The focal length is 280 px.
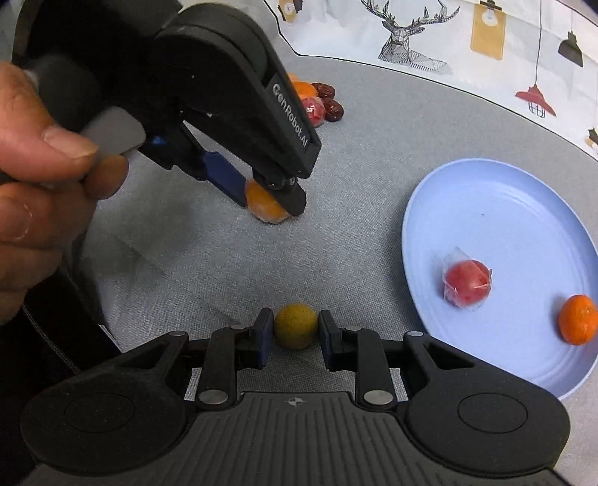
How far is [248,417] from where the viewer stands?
0.050 m

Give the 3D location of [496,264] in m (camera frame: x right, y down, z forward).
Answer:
(0.151, 0.011, 0.172)

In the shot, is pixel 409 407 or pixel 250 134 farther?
pixel 250 134

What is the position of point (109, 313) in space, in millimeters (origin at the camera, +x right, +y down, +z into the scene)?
(-157, 53, 192)

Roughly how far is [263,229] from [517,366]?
21.4 centimetres

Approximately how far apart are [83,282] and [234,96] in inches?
9.61

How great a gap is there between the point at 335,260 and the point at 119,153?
148 millimetres

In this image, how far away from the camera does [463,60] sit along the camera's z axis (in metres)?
0.323

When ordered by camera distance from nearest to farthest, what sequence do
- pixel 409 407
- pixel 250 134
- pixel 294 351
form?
1. pixel 409 407
2. pixel 250 134
3. pixel 294 351

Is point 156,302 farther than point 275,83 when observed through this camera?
Yes

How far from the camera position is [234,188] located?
0.630 ft

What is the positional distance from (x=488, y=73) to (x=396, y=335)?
0.452 meters

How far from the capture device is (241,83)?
7.4 cm

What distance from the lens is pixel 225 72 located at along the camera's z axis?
0.070 meters

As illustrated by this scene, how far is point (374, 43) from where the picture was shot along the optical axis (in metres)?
0.379

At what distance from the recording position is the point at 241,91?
0.255 ft

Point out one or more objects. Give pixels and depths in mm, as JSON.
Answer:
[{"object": "blue plate", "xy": [441, 209], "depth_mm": 197}, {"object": "yellow-green fruit", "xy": [294, 325], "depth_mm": 126}]

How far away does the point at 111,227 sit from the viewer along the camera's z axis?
0.243m
